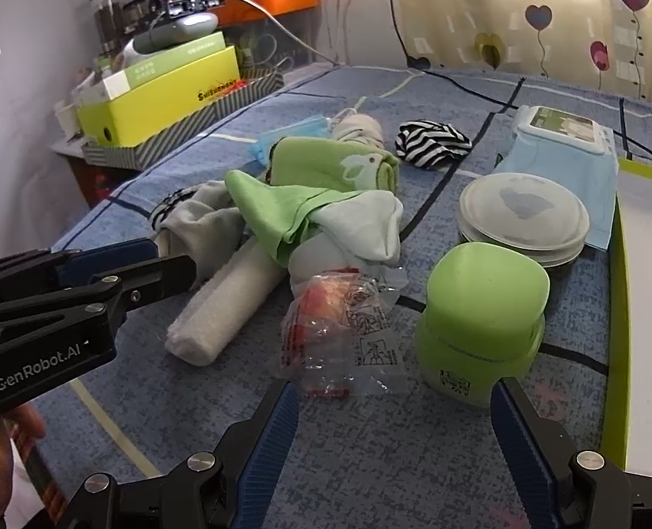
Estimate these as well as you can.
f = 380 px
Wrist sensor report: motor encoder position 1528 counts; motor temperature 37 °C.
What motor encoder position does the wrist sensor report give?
The reported motor encoder position is 1528 counts.
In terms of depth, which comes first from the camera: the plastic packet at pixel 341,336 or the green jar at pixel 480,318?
the green jar
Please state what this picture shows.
The picture shows black gripper jaws over a blue patterned cloth on which rolled fabrics, a clear plastic packet, a green container and a tub with a pale lid are placed.
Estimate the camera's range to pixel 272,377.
19.3 centimetres
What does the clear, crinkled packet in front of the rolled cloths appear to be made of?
It appears to be made of thin transparent plastic.
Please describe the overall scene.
A surface covered with a blue patterned cloth holds a pile of green, white and grey fabrics, along with a plastic packet and several containers. Black gripper parts extend into view from the left and from the bottom. Stacked boxes, including a yellow one, stand at the upper left, and a beige fabric with heart-shaped balloons hangs in the background.
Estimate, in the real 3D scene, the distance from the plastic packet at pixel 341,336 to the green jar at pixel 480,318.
7.0 centimetres
